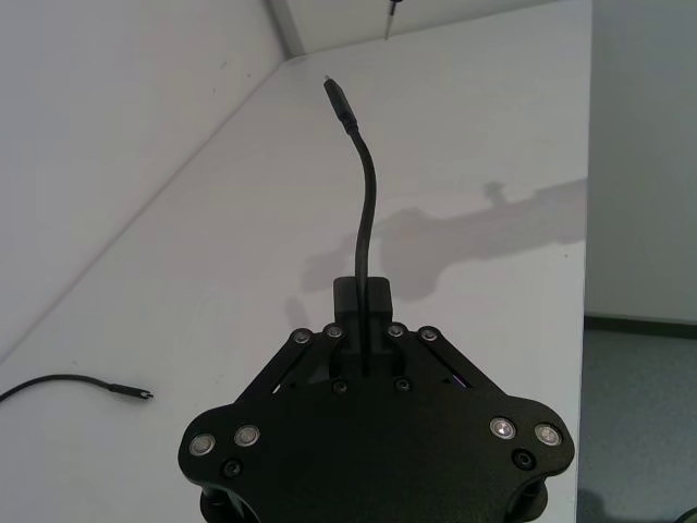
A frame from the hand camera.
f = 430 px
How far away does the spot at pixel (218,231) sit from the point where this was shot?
48.3 cm

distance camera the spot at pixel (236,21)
81.8 cm

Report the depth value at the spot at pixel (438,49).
68.4 cm

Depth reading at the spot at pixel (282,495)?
9.0 cm

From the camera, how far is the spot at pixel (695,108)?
75.5 cm

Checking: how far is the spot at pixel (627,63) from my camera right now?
74.1 cm

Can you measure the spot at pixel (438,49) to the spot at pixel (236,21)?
40.2 cm

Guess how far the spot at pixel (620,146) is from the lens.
83.9 cm

